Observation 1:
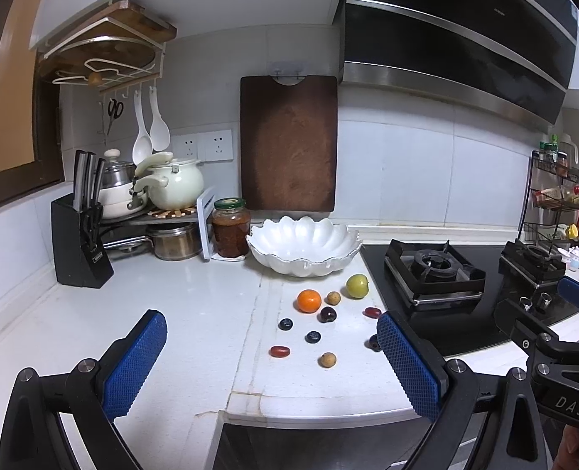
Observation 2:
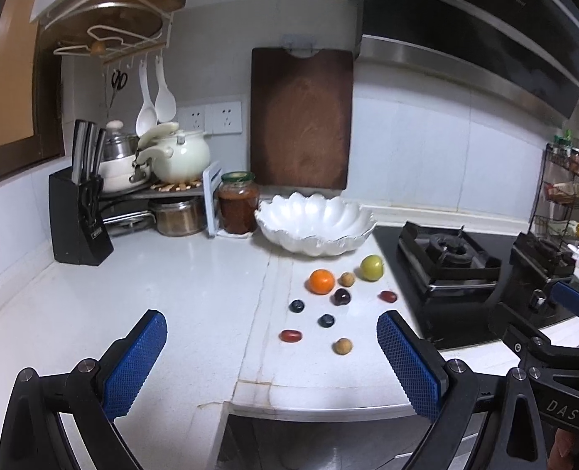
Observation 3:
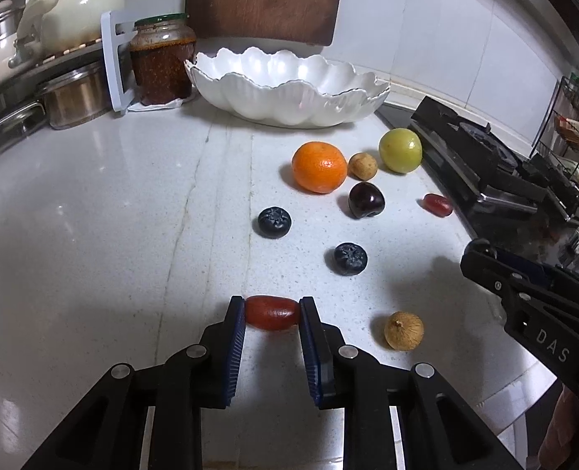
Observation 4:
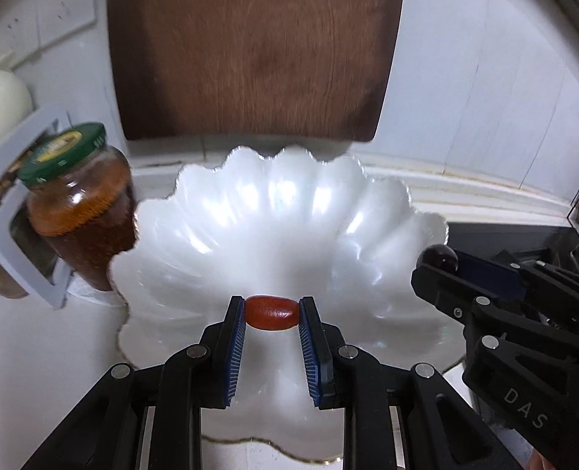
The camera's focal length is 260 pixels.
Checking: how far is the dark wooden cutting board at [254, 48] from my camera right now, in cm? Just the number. 17.7
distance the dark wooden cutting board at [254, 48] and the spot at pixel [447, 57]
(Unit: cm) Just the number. 22.7
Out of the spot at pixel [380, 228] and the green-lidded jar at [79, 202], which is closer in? green-lidded jar at [79, 202]
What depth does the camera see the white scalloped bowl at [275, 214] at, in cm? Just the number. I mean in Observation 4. 28.0
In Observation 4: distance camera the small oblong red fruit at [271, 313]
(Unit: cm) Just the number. 11.8
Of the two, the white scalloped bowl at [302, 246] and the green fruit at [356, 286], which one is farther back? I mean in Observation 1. white scalloped bowl
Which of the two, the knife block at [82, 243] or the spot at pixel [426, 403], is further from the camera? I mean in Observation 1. knife block at [82, 243]
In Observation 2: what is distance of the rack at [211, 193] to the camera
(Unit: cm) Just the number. 55.9
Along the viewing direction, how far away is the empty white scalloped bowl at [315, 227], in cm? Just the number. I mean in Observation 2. 67.6
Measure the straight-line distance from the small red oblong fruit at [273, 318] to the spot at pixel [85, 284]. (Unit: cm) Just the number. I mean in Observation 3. 12.4
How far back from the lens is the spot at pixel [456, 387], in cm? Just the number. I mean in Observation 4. 17.0
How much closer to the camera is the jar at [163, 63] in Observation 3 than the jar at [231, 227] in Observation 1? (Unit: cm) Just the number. 36.2
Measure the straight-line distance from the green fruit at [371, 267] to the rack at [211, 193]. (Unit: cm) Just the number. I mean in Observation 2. 37.9
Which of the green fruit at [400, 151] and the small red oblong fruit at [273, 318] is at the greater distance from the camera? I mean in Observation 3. green fruit
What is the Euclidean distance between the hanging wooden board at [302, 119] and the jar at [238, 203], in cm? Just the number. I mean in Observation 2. 27.8
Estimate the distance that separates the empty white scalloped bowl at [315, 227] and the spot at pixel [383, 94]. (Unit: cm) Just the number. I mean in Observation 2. 42.6
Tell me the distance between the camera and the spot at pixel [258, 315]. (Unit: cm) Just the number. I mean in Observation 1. 45.3
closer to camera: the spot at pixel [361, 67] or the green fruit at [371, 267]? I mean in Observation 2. green fruit at [371, 267]
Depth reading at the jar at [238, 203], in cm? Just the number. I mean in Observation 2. 59.2
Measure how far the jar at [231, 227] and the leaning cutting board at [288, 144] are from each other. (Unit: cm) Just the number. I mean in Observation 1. 27.5
